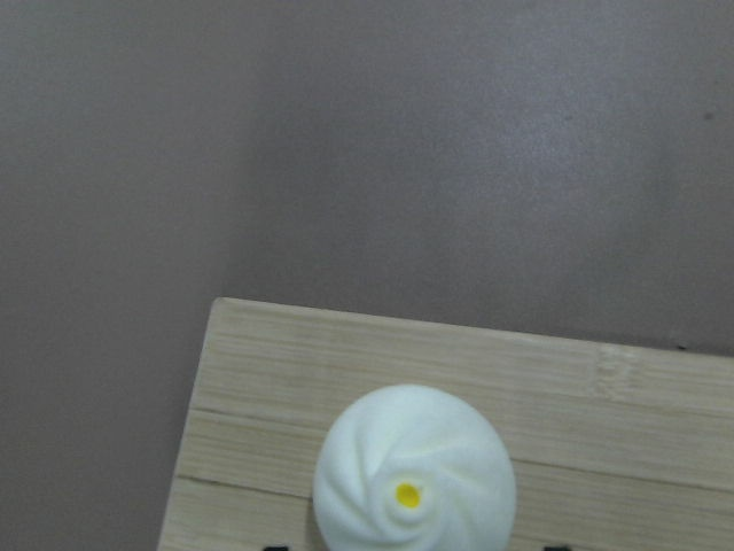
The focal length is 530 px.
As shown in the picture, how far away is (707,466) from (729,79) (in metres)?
0.156

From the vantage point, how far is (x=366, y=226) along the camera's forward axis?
8.55 inches

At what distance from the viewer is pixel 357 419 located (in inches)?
6.11

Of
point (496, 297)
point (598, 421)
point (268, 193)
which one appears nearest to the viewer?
point (598, 421)

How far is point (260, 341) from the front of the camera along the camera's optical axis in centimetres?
19.1

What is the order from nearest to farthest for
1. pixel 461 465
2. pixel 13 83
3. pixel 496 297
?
pixel 461 465 < pixel 496 297 < pixel 13 83

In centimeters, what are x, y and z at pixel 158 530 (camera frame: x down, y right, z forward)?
(9.4, -7.6, 19.4)

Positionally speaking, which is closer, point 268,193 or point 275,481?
point 275,481

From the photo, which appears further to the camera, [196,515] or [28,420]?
[28,420]

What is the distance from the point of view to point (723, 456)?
0.545 ft

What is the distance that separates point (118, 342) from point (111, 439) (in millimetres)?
38

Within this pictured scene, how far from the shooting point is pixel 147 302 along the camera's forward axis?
8.64 inches

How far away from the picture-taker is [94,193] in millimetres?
235

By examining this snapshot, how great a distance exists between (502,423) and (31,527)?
0.181 m

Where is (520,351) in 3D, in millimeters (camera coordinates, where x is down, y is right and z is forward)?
(27, 52, 180)

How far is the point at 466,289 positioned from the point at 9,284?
194 millimetres

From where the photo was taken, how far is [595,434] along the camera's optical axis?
171 millimetres

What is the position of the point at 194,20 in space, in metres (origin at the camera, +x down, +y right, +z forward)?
(-0.121, -0.083, 0.253)

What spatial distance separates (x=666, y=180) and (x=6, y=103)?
0.977 ft

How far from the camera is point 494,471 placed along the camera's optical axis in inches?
5.83

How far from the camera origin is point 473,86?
0.228 m

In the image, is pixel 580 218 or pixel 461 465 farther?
pixel 580 218

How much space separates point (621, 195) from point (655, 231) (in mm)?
19
